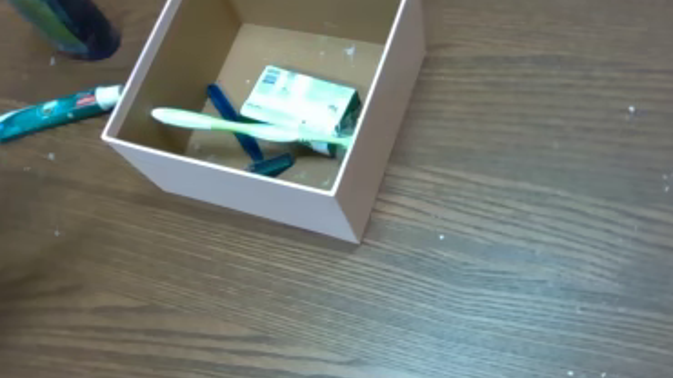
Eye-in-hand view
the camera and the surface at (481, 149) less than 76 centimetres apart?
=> Yes
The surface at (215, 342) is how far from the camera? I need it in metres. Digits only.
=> 0.458
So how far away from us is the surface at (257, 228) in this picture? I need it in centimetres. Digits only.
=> 49.1
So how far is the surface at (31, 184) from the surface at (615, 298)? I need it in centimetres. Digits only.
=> 51.5
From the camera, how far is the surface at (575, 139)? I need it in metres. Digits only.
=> 0.468
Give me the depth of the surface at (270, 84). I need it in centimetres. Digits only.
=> 50.7
